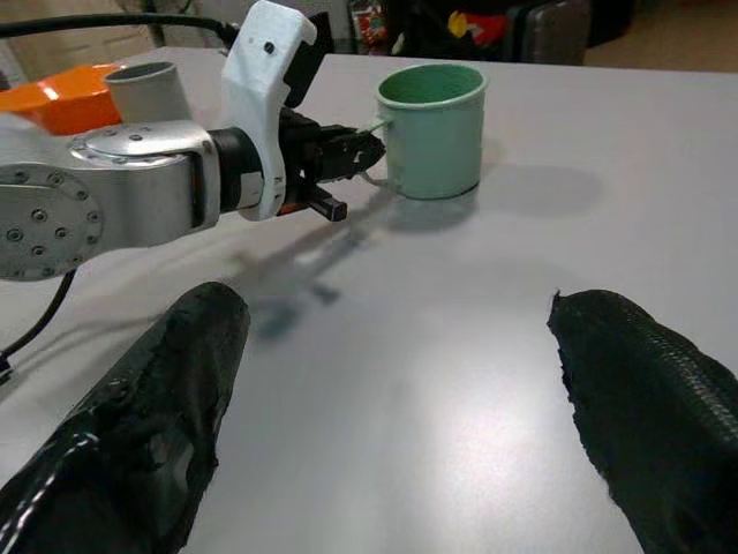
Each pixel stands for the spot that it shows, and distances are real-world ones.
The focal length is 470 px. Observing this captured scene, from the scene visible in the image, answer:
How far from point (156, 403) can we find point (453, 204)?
1.005 ft

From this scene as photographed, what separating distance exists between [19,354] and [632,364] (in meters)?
0.348

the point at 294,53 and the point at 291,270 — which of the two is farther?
the point at 291,270

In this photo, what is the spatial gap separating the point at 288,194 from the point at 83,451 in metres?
0.240

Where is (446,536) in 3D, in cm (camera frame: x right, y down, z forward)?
(3.0, 9.9, 17.7)

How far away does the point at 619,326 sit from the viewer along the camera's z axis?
79 mm

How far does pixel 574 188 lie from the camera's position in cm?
34.3

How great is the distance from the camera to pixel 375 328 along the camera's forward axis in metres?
0.264

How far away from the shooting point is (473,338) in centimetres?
24.8

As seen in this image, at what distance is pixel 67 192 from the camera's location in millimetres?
199

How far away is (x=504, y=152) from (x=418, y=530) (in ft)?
1.043

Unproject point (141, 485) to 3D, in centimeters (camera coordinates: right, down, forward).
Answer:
(-3.0, 2.8, 6.2)

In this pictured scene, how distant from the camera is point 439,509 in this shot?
0.185m

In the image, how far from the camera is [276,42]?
0.233 m

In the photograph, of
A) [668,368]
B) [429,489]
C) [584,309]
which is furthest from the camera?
[429,489]

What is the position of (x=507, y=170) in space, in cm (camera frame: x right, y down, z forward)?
(11.4, -8.5, 37.8)

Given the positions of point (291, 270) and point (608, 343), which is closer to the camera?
point (608, 343)

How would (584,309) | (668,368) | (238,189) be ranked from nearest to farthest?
(668,368) < (584,309) < (238,189)

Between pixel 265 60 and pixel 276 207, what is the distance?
8.0 centimetres

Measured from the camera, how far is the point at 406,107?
32.3 cm

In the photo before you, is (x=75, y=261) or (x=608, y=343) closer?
(x=608, y=343)

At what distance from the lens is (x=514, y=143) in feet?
1.361

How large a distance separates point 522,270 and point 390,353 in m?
0.098
